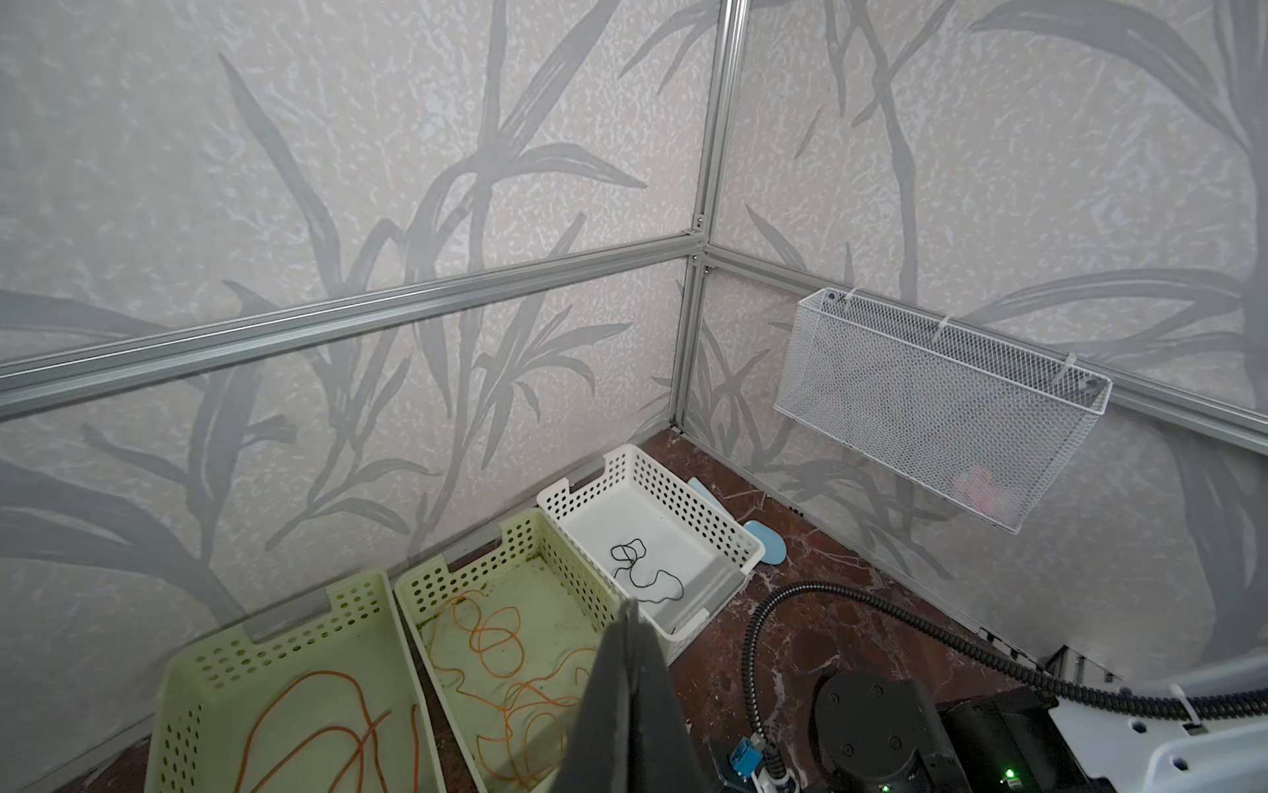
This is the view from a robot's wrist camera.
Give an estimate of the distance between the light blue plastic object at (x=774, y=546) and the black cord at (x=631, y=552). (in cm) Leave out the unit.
23.8
